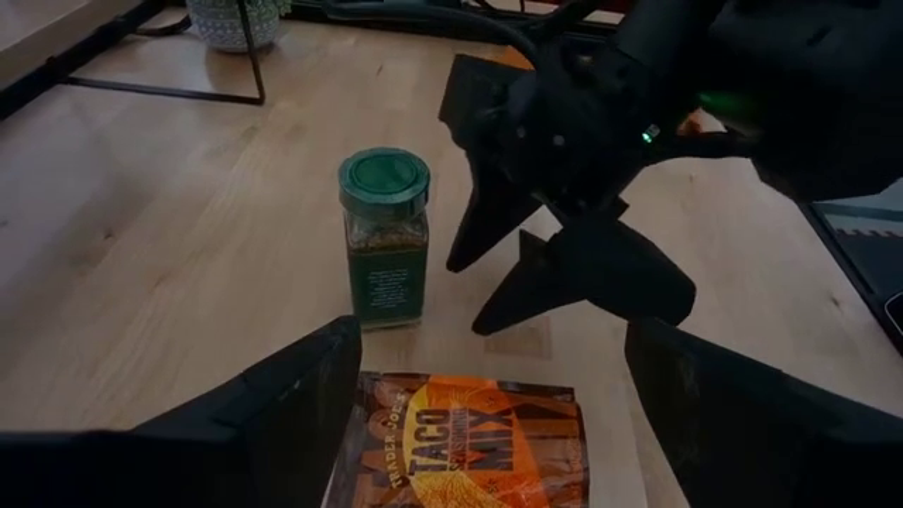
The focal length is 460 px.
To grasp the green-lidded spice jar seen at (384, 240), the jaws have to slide left.
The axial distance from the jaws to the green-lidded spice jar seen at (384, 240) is 119 millimetres.
